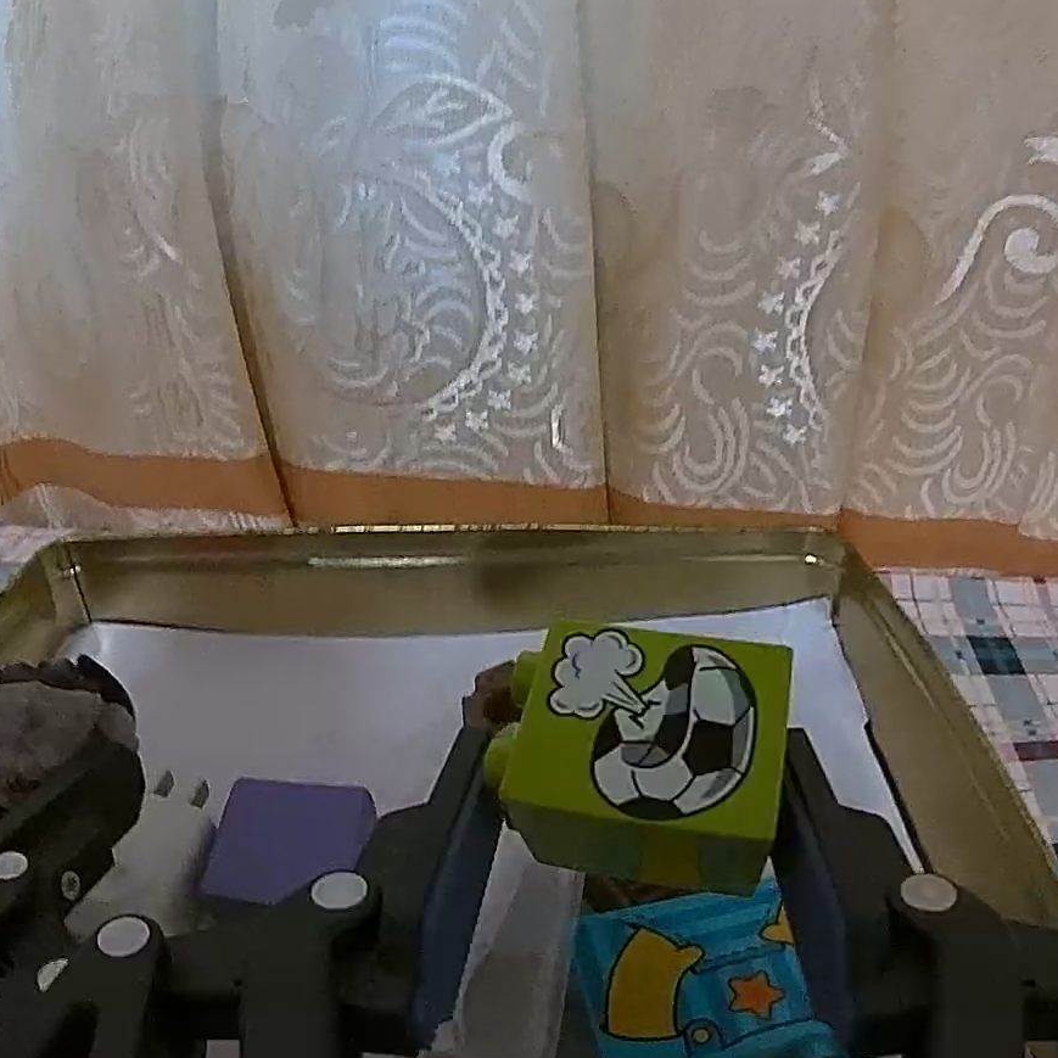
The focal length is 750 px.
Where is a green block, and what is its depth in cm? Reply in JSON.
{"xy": [642, 757], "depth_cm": 10.0}
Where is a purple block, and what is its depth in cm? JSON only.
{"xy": [284, 834], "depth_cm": 15.8}
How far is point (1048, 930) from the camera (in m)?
0.07
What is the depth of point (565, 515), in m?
0.31
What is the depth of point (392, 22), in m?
0.19
